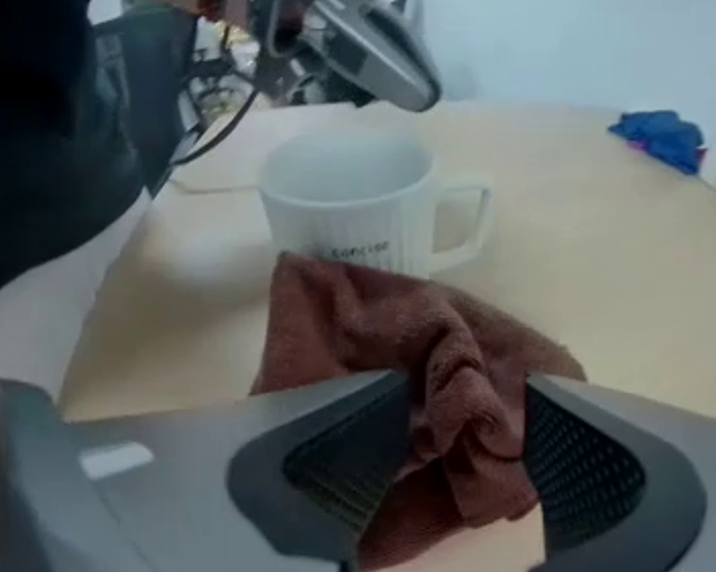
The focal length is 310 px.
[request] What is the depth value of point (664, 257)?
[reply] Maybe 189 millimetres.
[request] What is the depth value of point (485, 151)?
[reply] Maybe 361 millimetres.
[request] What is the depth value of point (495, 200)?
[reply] Maybe 278 millimetres.
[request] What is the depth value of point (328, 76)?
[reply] Maybe 199 millimetres.
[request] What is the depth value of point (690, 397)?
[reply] Maybe 115 millimetres.
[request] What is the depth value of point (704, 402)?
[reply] Maybe 109 millimetres.
